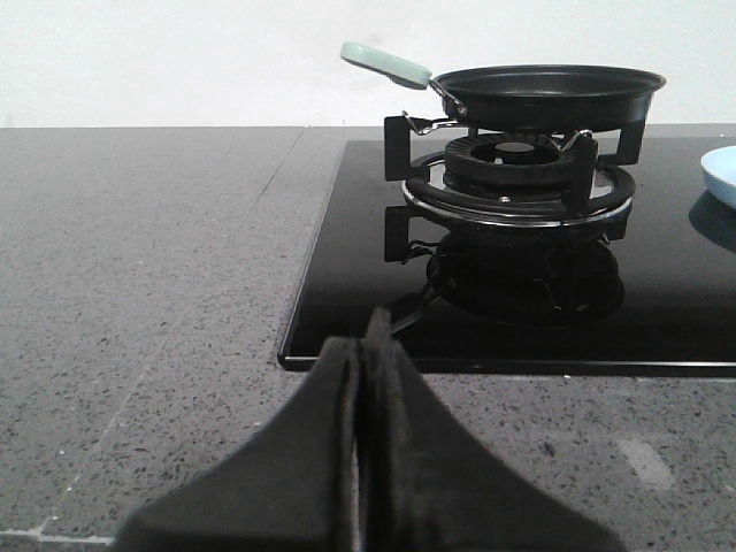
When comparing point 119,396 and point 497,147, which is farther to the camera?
point 497,147

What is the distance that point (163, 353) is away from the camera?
0.873 feet

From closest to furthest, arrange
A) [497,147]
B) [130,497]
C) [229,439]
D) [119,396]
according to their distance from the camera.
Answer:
1. [130,497]
2. [229,439]
3. [119,396]
4. [497,147]

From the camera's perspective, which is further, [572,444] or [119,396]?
[119,396]

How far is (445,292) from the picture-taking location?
30.7cm

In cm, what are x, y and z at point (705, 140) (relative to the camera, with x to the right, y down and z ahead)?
(35.4, -11.5, 59.9)

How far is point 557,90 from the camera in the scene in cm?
48.7

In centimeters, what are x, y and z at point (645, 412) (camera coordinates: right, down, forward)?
(11.0, 6.4, 22.6)

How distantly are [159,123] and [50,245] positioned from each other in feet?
1.236

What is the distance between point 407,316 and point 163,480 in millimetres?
136

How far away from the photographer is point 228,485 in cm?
6.3

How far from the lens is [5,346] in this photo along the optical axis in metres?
0.273

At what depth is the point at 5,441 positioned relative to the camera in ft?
0.708

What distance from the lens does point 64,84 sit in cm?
70.2

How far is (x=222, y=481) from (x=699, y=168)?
1.826 ft

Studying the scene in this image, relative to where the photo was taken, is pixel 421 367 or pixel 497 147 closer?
pixel 421 367

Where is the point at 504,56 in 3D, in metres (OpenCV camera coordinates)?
(0.161, -0.230, 0.674)

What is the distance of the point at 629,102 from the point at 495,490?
355 millimetres

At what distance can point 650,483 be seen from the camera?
0.193m

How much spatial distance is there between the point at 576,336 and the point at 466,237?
11.9 centimetres

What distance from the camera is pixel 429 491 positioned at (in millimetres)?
64

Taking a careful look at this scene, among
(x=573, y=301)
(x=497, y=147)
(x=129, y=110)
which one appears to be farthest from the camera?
(x=129, y=110)
